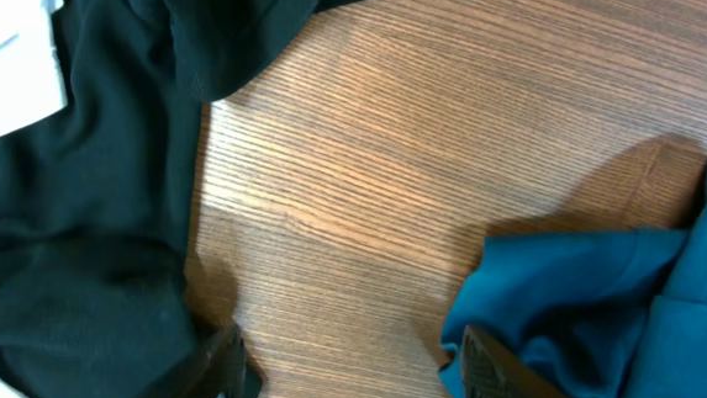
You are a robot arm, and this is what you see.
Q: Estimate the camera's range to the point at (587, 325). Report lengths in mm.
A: The point at (587, 325) sits about 194 mm away.
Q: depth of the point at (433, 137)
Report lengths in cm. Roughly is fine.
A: 19 cm or so.
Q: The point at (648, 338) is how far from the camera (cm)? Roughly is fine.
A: 18 cm or so.
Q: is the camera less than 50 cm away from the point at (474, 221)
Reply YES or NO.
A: YES
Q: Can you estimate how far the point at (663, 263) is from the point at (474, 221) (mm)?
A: Estimated: 89 mm.
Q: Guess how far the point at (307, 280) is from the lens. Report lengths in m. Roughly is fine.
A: About 0.20 m from the camera.
